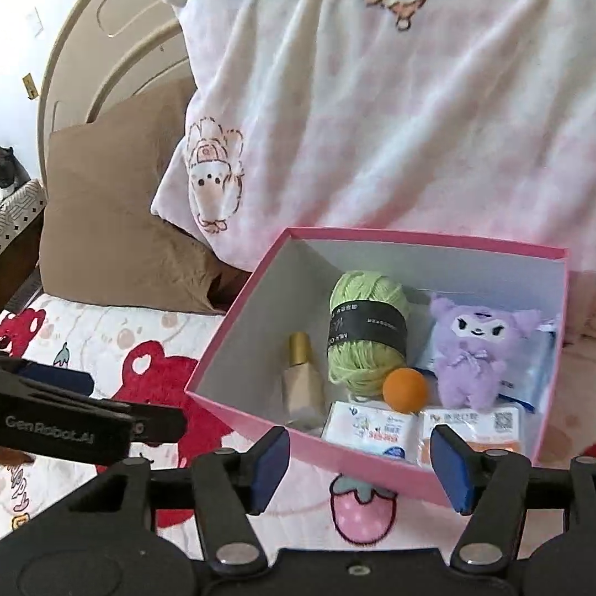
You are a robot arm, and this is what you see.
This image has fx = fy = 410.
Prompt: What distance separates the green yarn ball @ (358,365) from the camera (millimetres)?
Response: 356 millimeters

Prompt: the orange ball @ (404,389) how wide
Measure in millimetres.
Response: 40 millimeters

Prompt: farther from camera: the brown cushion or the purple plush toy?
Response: The brown cushion

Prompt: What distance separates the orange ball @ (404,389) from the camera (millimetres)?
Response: 344 millimeters

